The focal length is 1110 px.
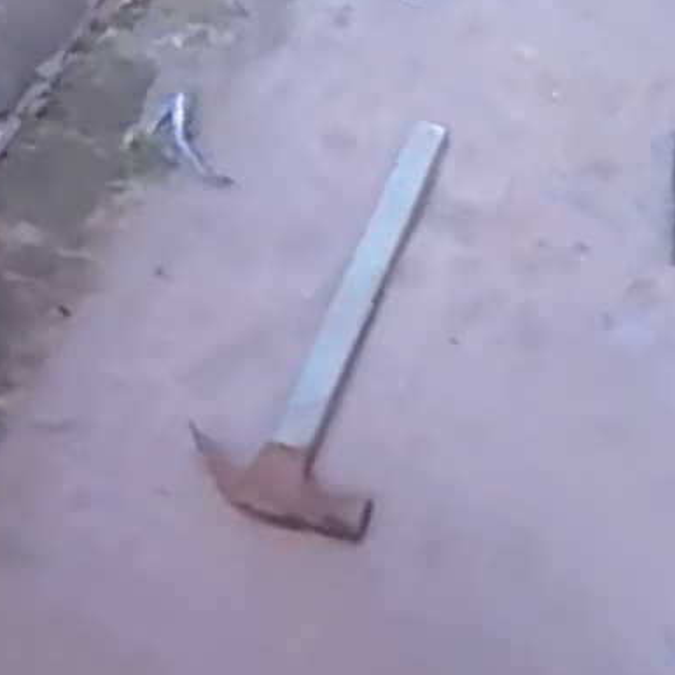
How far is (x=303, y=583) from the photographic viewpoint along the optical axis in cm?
66.6

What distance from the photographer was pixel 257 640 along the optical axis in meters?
0.653

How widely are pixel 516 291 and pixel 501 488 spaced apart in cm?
15.9

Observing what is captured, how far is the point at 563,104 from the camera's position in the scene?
850 millimetres

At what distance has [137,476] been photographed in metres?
0.734

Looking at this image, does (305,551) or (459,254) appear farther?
(459,254)

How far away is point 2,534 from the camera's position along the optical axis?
736 mm

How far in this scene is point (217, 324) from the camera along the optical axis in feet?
2.575

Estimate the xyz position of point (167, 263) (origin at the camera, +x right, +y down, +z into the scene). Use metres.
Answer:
(-0.121, -0.052, 0.831)

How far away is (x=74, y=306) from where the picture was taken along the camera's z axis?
2.707ft

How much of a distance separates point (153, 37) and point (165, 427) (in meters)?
0.367

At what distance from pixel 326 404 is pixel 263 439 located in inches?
1.85

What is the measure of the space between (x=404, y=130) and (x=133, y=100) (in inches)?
8.44

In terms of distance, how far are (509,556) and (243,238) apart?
0.316 m

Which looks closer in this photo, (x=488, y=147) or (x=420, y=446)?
(x=420, y=446)

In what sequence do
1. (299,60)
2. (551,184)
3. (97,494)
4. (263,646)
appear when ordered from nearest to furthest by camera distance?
(263,646)
(97,494)
(551,184)
(299,60)

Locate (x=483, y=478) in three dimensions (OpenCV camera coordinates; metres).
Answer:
(0.092, 0.089, 0.690)

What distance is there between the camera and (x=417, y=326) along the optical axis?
0.763 metres

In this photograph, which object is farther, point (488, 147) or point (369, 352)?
point (488, 147)

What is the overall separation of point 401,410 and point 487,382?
61mm

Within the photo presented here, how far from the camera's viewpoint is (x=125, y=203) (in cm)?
86.4

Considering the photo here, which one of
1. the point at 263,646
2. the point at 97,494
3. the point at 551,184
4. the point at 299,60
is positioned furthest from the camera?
the point at 299,60

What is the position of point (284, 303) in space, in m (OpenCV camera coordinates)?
(-0.036, -0.022, 0.783)
